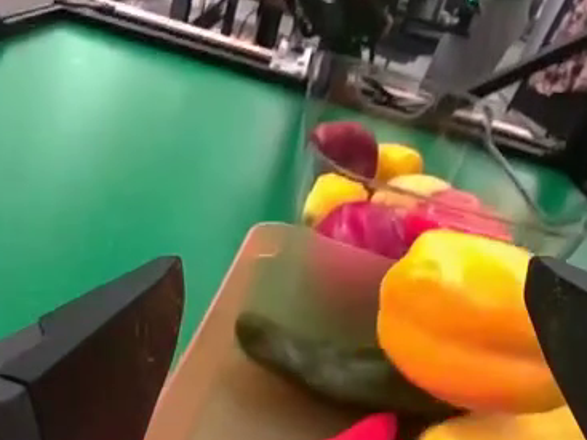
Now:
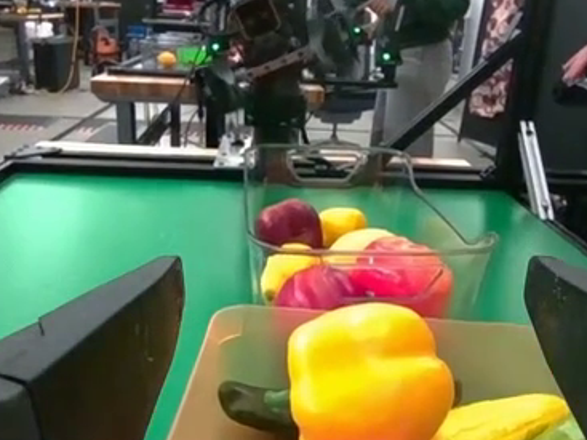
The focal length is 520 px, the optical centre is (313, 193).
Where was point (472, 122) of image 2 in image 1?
[528, 96]
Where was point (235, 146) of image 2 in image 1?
[294, 52]
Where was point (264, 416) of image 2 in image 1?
[284, 352]
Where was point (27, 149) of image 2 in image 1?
out of view
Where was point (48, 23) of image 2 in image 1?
out of view
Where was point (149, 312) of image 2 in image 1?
on the gripper
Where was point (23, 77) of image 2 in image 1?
out of view
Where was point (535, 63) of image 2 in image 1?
out of view
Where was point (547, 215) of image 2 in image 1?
out of view
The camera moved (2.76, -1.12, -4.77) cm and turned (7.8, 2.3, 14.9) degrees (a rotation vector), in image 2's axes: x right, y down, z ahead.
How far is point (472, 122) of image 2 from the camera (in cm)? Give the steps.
Same point in image 1: (528, 96)
Lens distortion: small
Corrected for the turn = (528, 96) rotated by (-7.8, -2.3, -14.9) degrees = (478, 121)
Parallax in x = 478 - 472 = 6 px, too small to triangulate
Depth ≈ 470.7 cm
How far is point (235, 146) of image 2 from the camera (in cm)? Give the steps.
Same point in image 1: (294, 52)
Lens distortion: small
Corrected for the turn = (294, 52) rotated by (-7.8, -2.3, -14.9) degrees = (248, 137)
Parallax in x = 248 - 235 = 13 px
Pixels from centre = 248 - 313 = -65 px
Depth = (focal length · move right - pixels from centre · move ahead) / parallax = (520 · 2.76 - (-65) · (-4.77)) / 13 = (1435.2 - 310.05) / 13 = 1125.15 / 13 = 86.6 cm
